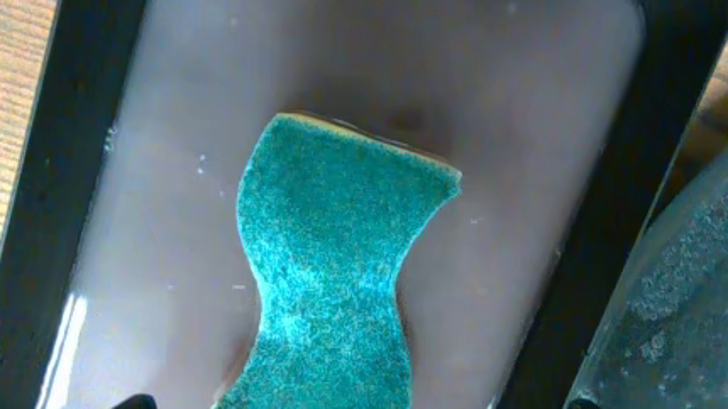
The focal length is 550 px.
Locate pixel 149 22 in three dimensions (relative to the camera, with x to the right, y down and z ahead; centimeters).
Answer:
(-7.7, -6.5, 20.0)

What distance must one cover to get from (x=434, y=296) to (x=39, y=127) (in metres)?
0.14

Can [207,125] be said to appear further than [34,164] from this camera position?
Yes

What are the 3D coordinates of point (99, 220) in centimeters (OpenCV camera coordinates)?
(-10.0, 0.6, 20.6)

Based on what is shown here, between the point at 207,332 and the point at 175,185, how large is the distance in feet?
0.19

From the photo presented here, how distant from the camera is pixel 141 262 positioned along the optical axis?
208mm

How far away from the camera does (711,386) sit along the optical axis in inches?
8.20

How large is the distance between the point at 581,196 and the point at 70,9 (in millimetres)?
180

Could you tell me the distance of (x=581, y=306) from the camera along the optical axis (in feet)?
0.61

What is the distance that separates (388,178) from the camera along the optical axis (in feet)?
0.58

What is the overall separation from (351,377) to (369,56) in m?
0.11

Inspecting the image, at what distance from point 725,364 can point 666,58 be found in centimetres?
11.9

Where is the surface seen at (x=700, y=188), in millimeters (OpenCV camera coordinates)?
(119, -6, 195)

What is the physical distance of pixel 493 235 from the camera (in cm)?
20.5

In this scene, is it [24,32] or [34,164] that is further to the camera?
[24,32]

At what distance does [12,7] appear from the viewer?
0.20 metres

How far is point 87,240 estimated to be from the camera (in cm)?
20.7

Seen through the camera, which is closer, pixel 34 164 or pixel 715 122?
pixel 34 164

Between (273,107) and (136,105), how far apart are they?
51mm

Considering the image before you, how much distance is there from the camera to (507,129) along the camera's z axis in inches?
7.91

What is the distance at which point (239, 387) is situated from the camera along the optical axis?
0.610 feet
